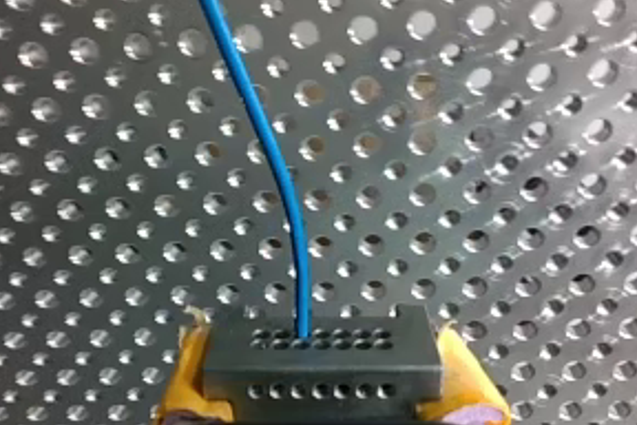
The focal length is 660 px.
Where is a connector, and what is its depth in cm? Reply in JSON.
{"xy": [321, 348], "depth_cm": 12.3}
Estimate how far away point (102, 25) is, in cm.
23.8
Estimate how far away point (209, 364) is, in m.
0.118
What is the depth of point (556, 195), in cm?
24.7
